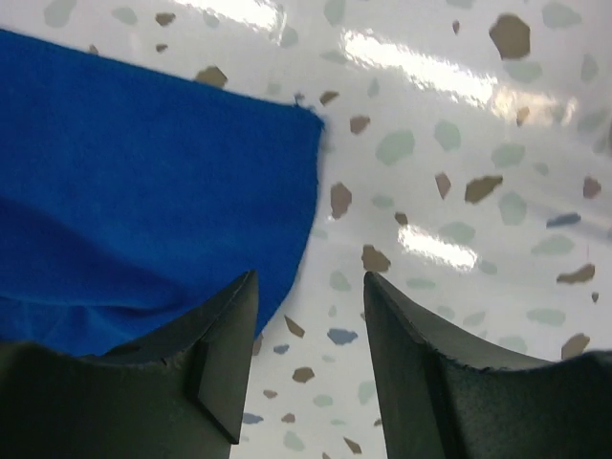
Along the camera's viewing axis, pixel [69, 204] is 23 cm out.
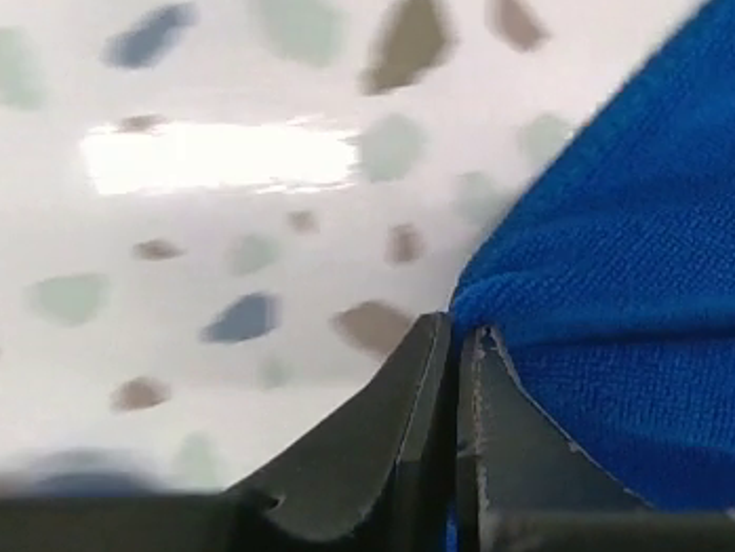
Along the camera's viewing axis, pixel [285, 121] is 15 cm out.
